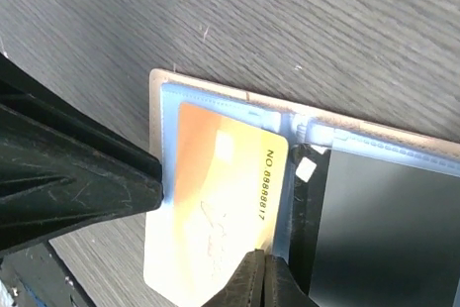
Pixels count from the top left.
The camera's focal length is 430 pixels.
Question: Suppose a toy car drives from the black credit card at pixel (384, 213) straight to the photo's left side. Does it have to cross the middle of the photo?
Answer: yes

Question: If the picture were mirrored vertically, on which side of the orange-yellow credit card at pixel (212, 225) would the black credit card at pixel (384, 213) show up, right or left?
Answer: right

